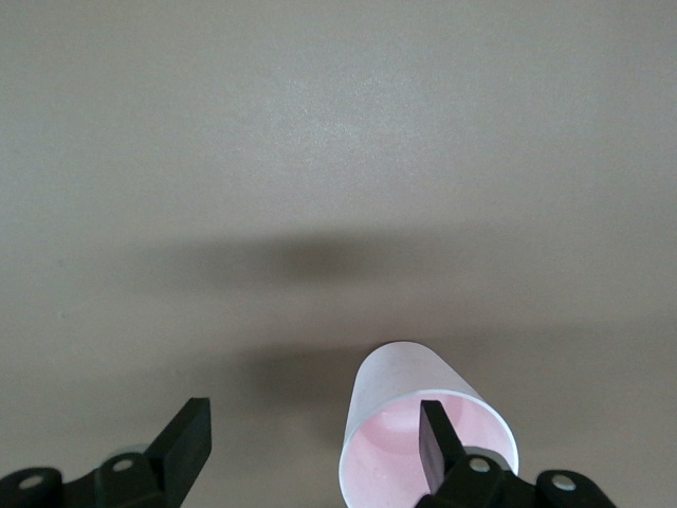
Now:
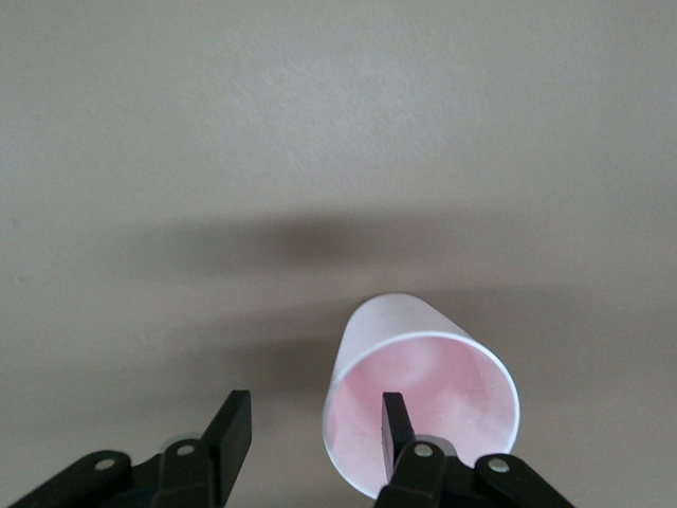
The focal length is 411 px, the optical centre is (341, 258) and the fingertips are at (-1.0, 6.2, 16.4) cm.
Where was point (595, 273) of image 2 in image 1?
[594, 305]
